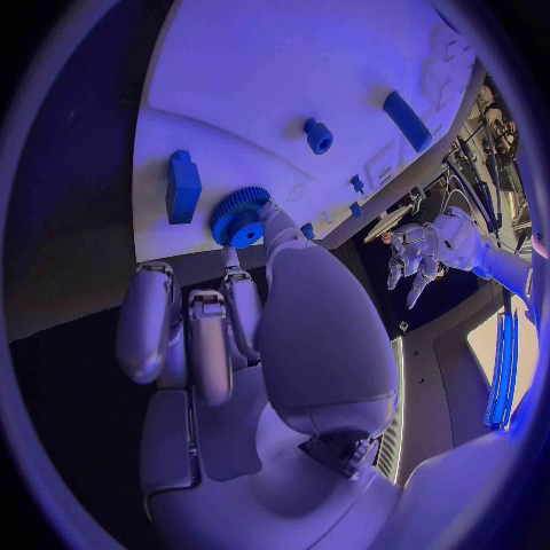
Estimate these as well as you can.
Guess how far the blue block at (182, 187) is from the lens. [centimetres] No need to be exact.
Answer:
6 centimetres
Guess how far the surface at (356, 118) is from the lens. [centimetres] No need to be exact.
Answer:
8 centimetres
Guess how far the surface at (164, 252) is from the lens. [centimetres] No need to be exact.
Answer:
13 centimetres
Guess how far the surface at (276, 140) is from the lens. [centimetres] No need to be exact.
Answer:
8 centimetres
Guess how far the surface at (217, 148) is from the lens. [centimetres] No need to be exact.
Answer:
7 centimetres
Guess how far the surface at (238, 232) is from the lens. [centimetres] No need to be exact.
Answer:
12 centimetres
